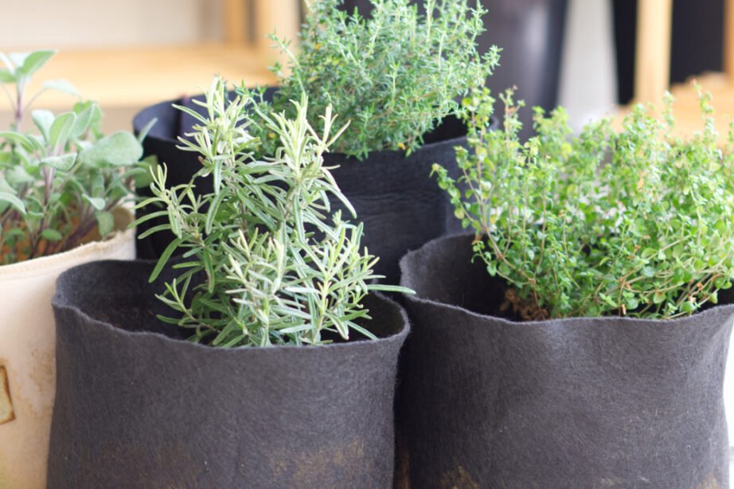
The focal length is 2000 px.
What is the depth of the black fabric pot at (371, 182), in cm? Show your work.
Edge pixels: (132, 128), (455, 157)
Actual size ≈ 22.9 cm
Apparent size = sqrt((455 - 132)^2 + (157 - 128)^2) = 324 px
Depth = focal length * actual size / apparent size = 2000 * 22.9 / 324 = 141.4 cm
